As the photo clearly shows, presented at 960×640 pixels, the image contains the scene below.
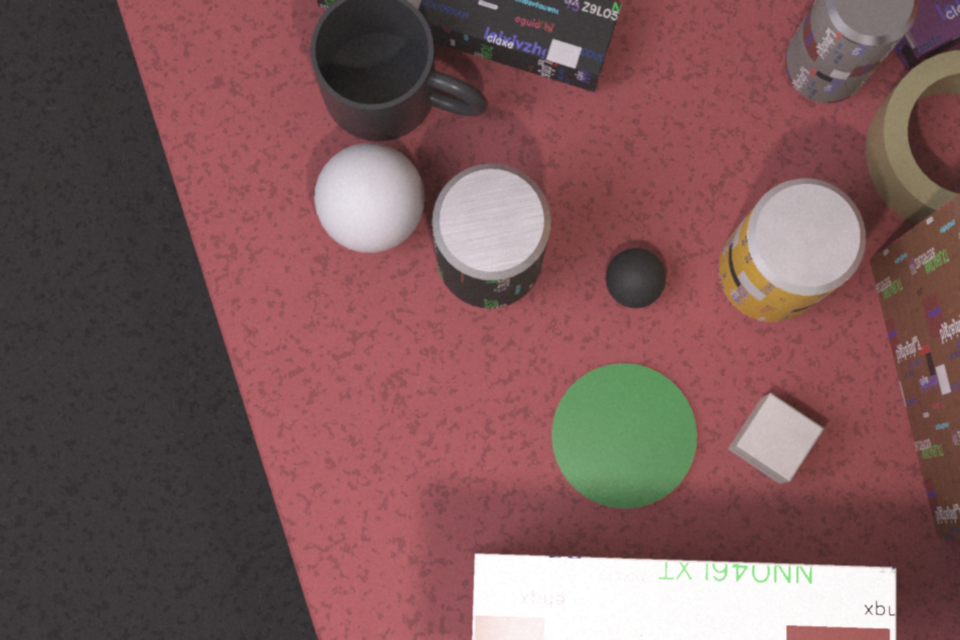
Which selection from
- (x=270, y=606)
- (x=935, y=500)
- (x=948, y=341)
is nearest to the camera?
(x=948, y=341)

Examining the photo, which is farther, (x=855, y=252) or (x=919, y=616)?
(x=919, y=616)

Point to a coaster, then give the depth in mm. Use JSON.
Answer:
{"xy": [624, 435], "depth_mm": 1058}

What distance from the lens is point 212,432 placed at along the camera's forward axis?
1748mm

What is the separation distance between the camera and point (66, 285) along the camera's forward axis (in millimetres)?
1768

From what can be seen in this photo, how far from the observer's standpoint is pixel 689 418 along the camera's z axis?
1.060m

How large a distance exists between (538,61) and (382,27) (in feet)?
0.333

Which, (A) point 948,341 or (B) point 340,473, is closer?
(A) point 948,341

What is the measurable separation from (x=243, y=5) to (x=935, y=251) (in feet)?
1.508

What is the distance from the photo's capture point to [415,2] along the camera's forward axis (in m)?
1.057

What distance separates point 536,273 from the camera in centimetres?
102.4

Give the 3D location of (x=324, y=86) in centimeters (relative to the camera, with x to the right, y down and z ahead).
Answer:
(-9.1, -13.7, 101.0)

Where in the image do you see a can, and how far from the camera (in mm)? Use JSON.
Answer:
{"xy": [844, 45], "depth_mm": 974}

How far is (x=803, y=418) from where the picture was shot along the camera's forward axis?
102.6 centimetres

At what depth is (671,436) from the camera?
1058 millimetres

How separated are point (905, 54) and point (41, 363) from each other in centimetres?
100.6

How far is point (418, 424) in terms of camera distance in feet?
3.487

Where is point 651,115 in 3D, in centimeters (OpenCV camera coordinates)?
(10.8, -12.9, 108.9)

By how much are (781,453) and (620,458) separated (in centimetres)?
9.9
